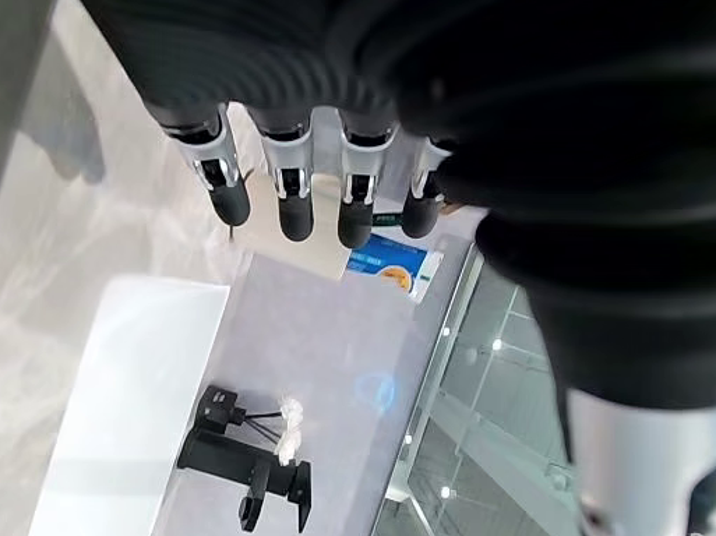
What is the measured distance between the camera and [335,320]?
651 millimetres

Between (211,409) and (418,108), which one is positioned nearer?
(418,108)

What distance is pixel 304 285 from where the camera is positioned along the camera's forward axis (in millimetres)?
640

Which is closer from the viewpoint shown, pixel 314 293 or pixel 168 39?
pixel 168 39

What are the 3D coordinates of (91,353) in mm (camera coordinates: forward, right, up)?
(244, -155, -50)

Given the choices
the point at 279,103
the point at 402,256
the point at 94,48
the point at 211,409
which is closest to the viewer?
the point at 279,103

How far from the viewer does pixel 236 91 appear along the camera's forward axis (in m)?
0.09

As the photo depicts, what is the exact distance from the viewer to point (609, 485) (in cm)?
8.9

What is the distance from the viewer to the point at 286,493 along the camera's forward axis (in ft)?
1.80

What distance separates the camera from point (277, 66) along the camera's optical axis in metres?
0.08

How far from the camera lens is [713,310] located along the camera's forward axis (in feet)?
0.21

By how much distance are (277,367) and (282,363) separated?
10 mm

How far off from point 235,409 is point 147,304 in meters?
0.33

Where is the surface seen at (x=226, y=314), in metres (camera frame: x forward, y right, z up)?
(0.621, -0.191, -0.068)

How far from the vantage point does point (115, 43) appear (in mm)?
78

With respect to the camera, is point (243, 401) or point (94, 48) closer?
point (94, 48)

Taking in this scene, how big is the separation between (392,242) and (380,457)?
389 millimetres

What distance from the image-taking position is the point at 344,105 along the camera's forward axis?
0.309 feet

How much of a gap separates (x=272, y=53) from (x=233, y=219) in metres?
0.09

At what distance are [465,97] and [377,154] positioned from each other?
7.8cm

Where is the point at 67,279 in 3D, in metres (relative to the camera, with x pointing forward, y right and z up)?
(0.195, -0.134, -0.006)

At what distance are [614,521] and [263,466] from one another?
20.54 inches

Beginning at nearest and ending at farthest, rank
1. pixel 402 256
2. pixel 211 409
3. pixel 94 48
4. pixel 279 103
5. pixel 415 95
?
pixel 415 95 < pixel 279 103 < pixel 94 48 < pixel 402 256 < pixel 211 409
